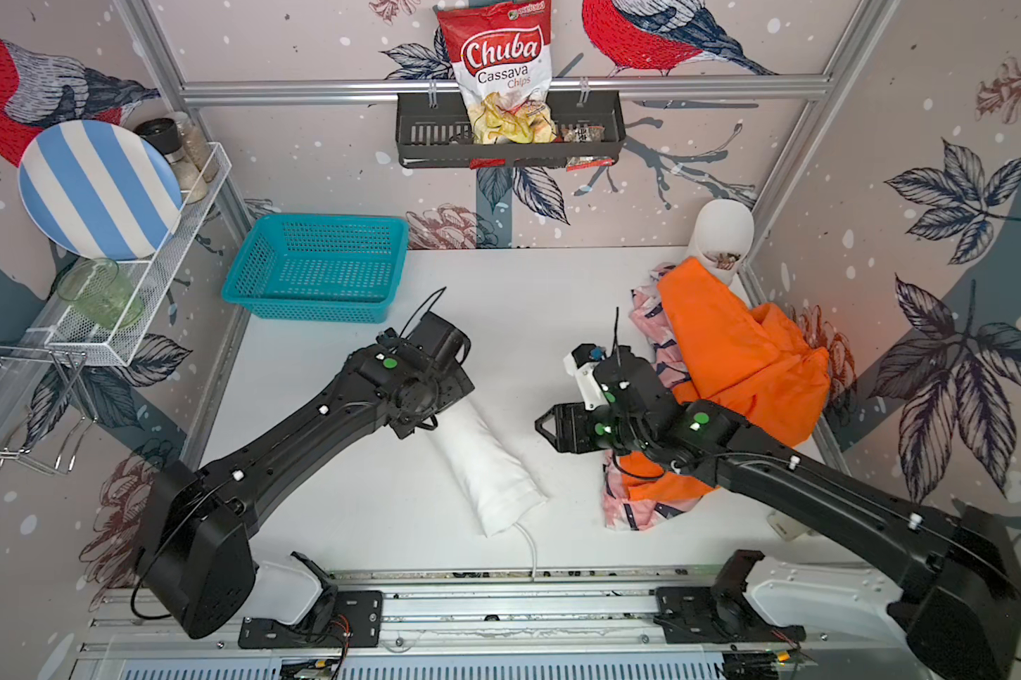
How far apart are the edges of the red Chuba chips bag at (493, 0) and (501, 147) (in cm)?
22.2
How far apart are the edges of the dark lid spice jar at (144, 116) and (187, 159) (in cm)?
9.4
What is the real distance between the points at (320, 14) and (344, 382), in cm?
67.4
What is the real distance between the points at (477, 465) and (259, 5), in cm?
85.6
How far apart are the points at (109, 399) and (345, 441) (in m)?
0.520
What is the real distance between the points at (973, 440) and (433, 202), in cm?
101.5
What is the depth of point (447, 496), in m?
0.866
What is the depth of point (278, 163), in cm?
109.9
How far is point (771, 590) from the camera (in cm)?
60.8
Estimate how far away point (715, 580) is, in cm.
68.6
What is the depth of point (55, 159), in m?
0.698
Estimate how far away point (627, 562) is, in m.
0.809
